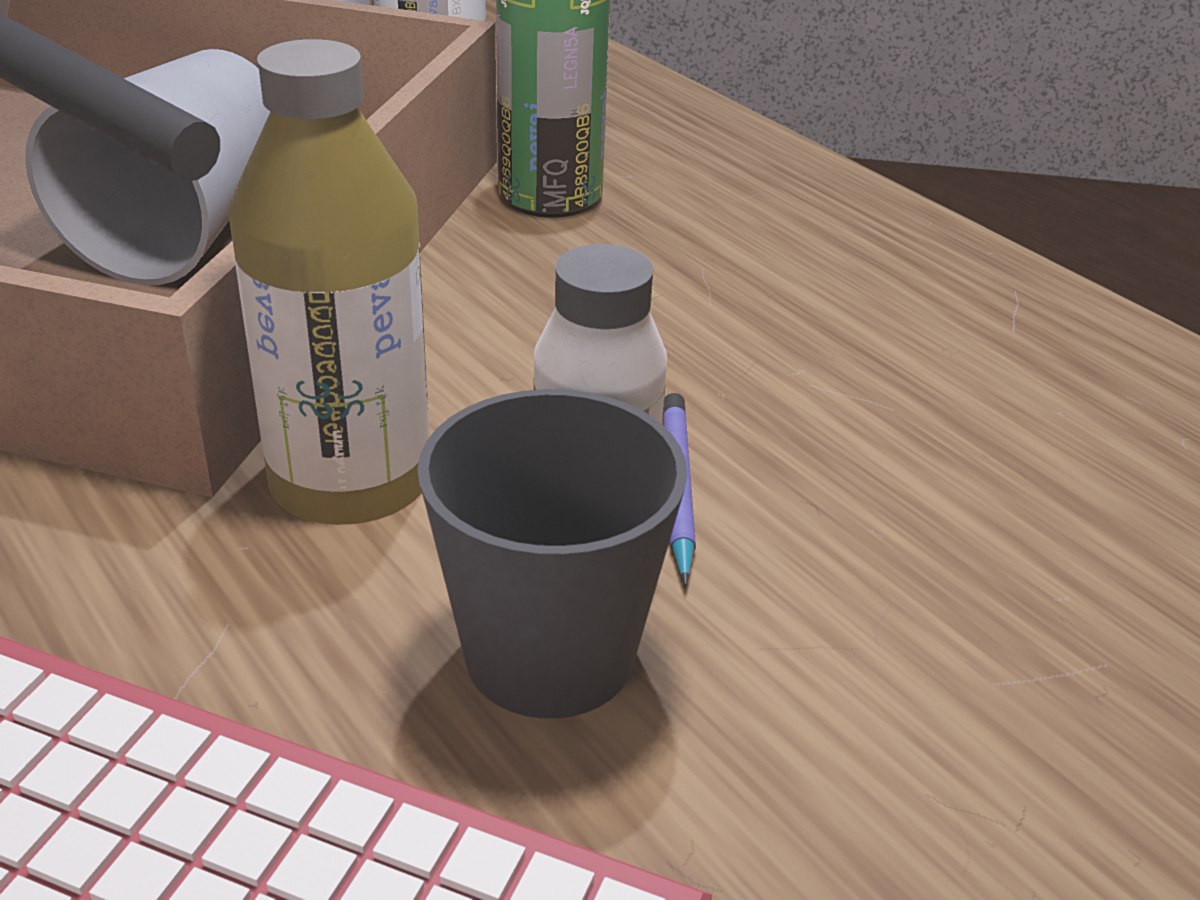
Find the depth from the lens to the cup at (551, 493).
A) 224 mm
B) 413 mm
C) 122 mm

B

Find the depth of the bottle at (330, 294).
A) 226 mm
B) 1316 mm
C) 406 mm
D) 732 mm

C

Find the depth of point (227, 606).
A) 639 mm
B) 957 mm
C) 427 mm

C

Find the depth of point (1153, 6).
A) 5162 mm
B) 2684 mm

B

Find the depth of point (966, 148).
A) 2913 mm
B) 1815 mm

A

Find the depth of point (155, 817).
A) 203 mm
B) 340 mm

B

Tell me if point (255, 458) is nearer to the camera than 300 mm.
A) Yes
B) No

B

